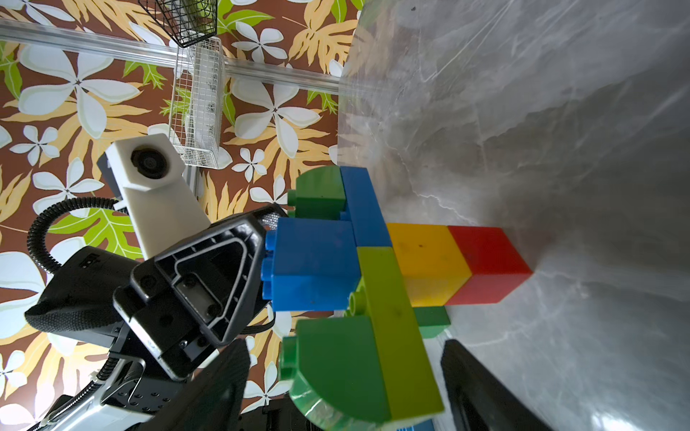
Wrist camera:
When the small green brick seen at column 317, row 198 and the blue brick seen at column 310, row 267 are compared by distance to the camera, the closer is the blue brick.
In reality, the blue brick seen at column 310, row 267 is forty-three millimetres wide.
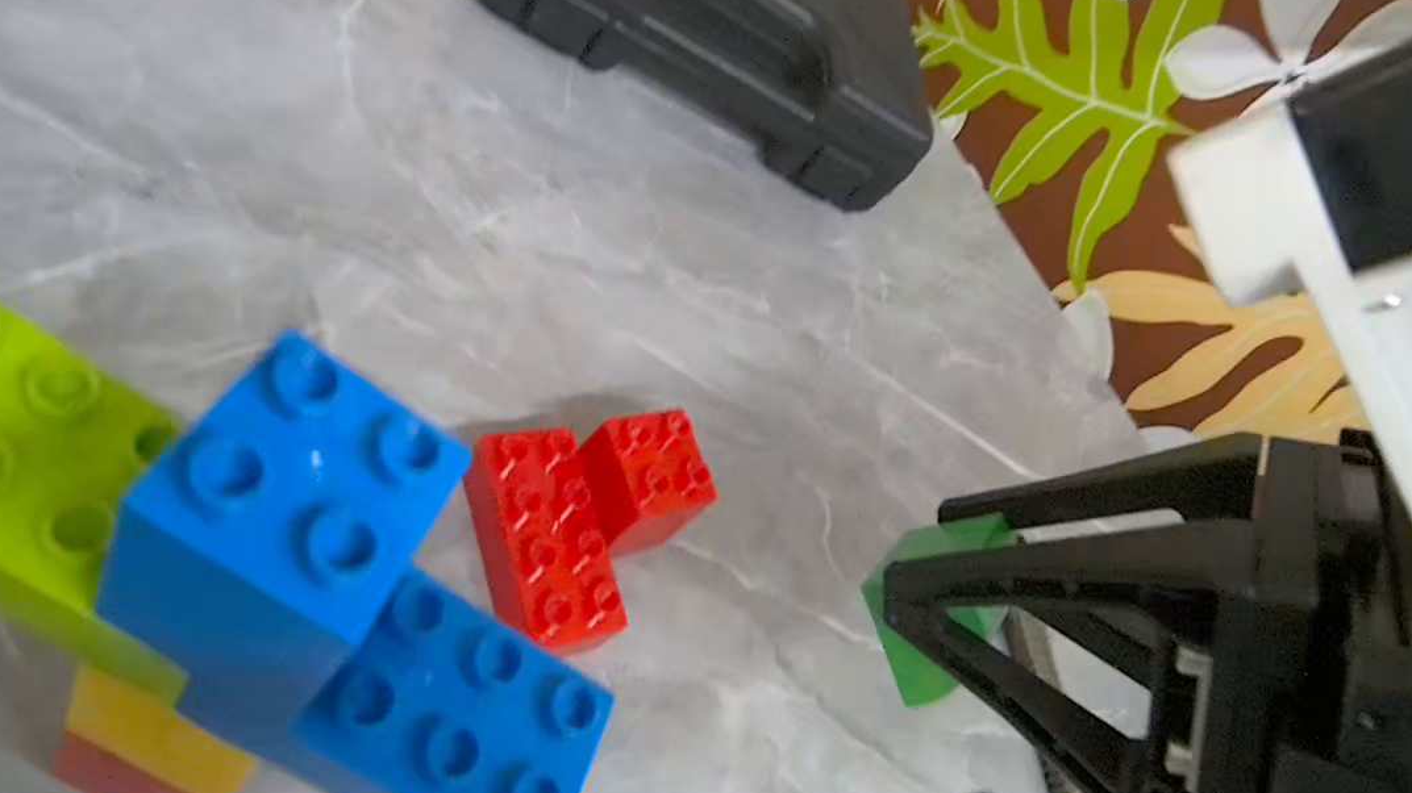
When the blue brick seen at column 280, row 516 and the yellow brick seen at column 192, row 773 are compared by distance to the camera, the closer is the blue brick.
